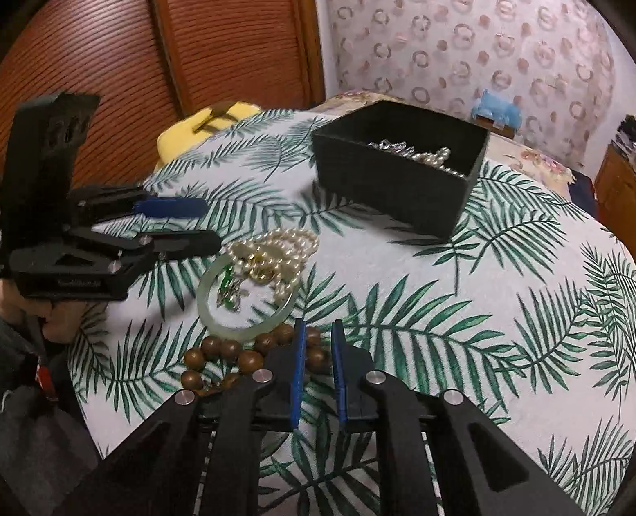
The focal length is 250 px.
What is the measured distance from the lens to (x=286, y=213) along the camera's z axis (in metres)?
0.212

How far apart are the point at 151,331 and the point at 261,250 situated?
0.345ft

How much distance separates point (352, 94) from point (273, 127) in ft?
3.741

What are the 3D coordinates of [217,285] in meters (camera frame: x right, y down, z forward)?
(-0.072, 0.020, 0.171)

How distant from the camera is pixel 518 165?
29.81 inches

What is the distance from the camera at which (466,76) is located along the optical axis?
1249mm

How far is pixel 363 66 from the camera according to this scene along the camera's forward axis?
5.483 ft

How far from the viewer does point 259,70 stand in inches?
34.40

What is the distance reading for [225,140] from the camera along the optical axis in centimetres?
35.5

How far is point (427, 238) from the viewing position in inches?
6.98

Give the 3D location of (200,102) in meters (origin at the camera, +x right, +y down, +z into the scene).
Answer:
(-0.442, -0.592, 0.742)

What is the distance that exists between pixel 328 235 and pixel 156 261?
12.2cm

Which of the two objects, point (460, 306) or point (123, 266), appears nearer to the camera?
point (123, 266)

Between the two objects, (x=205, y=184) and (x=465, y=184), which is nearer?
(x=465, y=184)

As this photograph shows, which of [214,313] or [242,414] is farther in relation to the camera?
[214,313]

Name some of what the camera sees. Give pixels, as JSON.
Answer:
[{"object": "wooden beads", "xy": [234, 354]}]

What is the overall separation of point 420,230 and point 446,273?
4.2cm

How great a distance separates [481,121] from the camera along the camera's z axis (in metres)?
1.278
